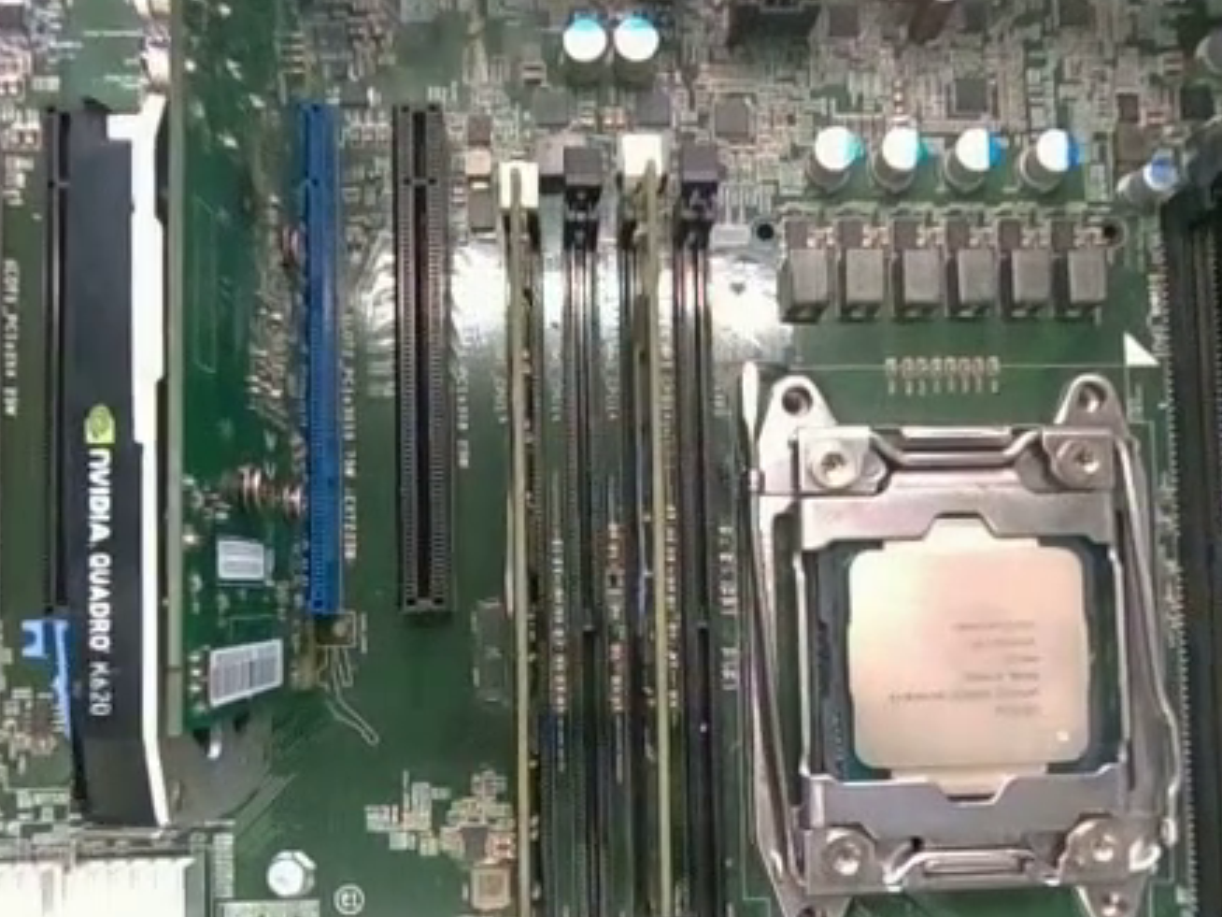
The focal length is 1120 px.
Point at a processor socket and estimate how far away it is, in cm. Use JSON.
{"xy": [957, 685], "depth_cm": 19.7}
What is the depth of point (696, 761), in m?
0.20
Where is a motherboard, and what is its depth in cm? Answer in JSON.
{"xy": [483, 419], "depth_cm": 20.2}
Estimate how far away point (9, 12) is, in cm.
20.1
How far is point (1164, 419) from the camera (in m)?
0.21
